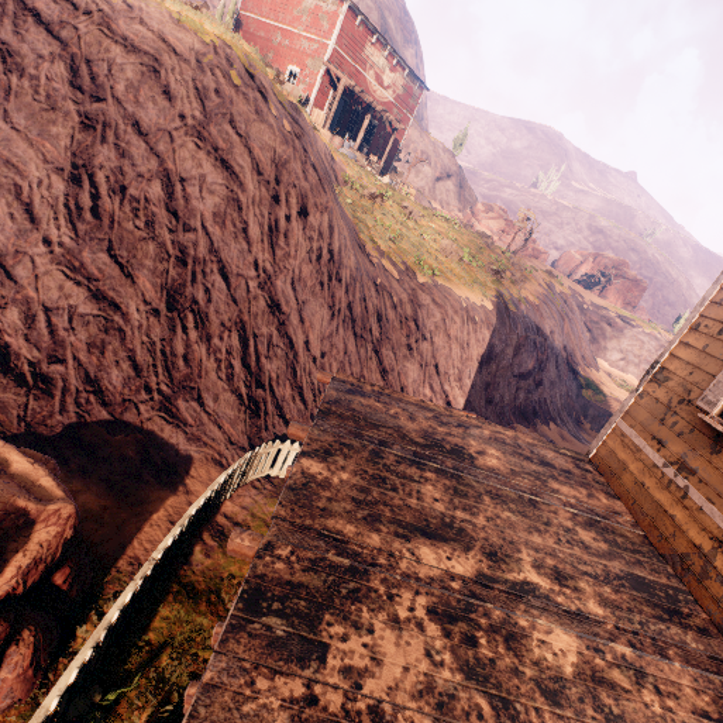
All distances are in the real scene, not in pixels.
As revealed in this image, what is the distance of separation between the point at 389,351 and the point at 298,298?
3.99 meters

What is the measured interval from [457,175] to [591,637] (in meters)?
56.8

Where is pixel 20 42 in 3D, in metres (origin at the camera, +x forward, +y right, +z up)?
(10.50, -7.53, 7.01)

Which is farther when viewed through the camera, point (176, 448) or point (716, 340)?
point (176, 448)

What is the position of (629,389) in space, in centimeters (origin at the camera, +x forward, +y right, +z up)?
(3461, 2086, -227)

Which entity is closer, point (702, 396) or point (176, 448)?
point (702, 396)

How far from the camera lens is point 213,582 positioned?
7164mm

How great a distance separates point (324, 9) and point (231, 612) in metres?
30.5

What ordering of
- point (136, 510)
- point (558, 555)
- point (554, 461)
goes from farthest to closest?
point (136, 510) → point (554, 461) → point (558, 555)

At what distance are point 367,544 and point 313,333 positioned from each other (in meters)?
9.43

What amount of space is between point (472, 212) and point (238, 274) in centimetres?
4398

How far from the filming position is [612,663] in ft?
11.2

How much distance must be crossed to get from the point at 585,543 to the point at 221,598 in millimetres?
5431

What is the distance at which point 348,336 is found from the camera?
13.7 m

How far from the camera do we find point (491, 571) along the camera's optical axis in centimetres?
396

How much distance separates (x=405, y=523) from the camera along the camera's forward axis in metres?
4.22

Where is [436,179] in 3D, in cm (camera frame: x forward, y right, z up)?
(5110, 838, 2007)

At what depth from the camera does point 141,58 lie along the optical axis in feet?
37.1

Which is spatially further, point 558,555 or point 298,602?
point 558,555

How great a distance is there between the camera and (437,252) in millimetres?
20415

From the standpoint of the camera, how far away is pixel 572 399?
26.7 meters

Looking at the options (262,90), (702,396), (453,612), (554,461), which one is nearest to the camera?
(453,612)

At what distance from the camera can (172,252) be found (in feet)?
34.8
